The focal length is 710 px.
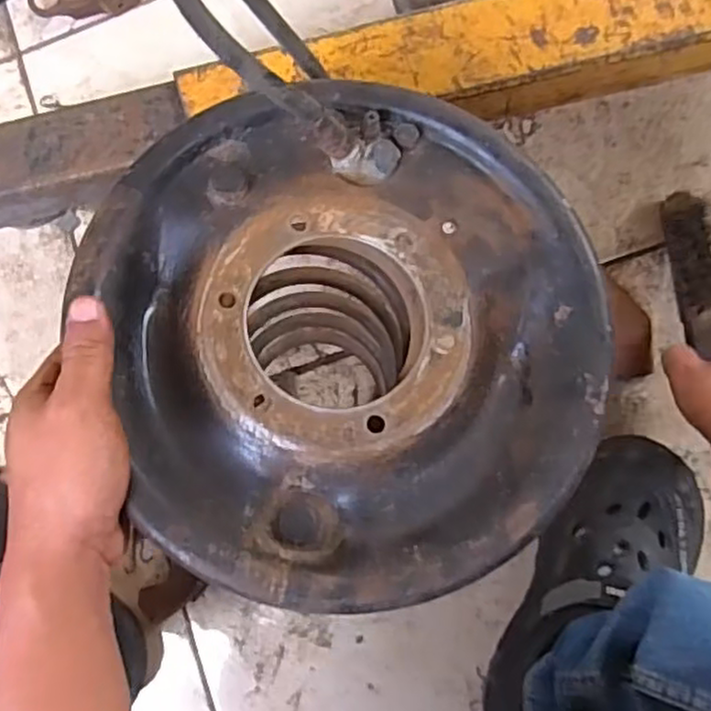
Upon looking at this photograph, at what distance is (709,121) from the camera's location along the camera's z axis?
65.8 centimetres

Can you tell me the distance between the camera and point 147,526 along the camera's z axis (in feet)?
1.07

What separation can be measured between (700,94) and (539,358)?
424 mm

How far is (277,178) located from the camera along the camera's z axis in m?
0.38

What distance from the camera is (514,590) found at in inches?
25.91

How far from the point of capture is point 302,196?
0.38 meters

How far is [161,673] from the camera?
66.8cm

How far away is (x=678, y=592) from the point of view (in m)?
0.52

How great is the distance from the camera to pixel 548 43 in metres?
0.50

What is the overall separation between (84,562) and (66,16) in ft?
1.96

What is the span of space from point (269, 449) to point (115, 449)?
0.245 ft

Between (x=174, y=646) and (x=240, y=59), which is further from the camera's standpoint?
(x=174, y=646)

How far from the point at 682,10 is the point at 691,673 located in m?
0.42

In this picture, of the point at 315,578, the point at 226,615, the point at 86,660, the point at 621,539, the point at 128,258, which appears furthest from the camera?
the point at 226,615

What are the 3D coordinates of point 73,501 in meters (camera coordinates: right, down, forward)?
(-0.122, 0.063, 0.302)

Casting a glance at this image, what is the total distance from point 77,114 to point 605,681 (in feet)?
1.77

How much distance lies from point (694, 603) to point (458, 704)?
24.9 cm

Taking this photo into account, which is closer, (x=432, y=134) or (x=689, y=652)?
(x=432, y=134)

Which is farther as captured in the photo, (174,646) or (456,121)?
(174,646)

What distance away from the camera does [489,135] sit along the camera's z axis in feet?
1.26

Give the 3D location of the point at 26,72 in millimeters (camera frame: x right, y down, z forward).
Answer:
(-340, -292, 688)

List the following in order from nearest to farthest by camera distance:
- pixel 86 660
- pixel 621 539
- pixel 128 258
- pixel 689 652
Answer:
pixel 86 660, pixel 128 258, pixel 689 652, pixel 621 539

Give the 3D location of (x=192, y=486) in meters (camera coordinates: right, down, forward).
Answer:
(-0.080, 0.063, 0.347)
